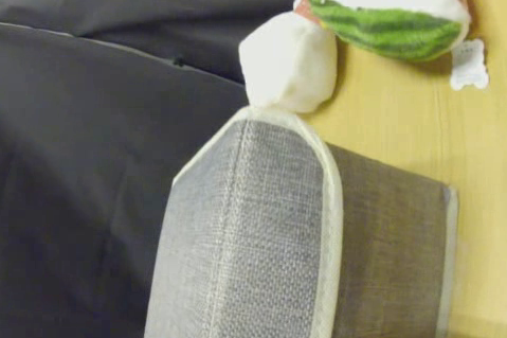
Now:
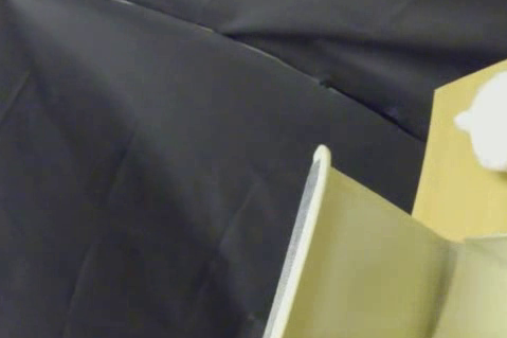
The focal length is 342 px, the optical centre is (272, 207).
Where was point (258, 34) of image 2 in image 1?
[109, 30]
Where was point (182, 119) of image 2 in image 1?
[50, 119]
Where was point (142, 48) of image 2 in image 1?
[14, 62]
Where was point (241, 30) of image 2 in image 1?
[93, 29]
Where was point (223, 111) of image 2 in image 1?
[84, 105]
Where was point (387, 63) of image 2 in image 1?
[223, 33]
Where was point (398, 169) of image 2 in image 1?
hidden
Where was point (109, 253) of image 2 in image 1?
[12, 248]
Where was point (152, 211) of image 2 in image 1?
[39, 204]
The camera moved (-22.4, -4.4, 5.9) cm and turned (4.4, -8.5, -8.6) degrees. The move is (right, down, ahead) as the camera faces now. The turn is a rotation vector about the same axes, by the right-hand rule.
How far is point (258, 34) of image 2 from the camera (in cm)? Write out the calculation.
Same point in image 1: (109, 30)
Lens distortion: too large to triangulate
Depth ≈ 81.1 cm
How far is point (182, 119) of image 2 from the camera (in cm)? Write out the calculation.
Same point in image 1: (50, 119)
Lens distortion: too large to triangulate
Depth ≈ 81.3 cm
